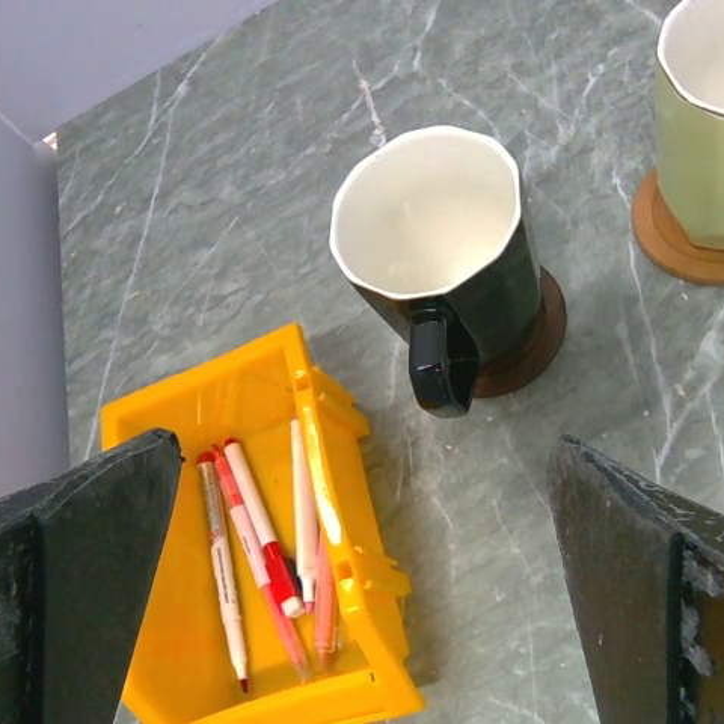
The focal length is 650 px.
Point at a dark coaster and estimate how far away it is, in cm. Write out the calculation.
Pixel: (509, 373)
Opposite edges: (497, 396), (561, 292)
Apparent size = sqrt((561 - 497)^2 + (396 - 292)^2) = 122 px
True size: about 6.9 cm
Distance from the camera = focal length * true size / apparent size = 650 * 6.9 / 122 = 36.8 cm
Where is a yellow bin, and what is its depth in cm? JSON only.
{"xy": [239, 398], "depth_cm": 35.5}
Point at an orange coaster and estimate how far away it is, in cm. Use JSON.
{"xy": [700, 264], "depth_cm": 33.5}
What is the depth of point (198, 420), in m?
0.361
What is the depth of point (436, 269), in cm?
30.4
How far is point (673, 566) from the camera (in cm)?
8.5
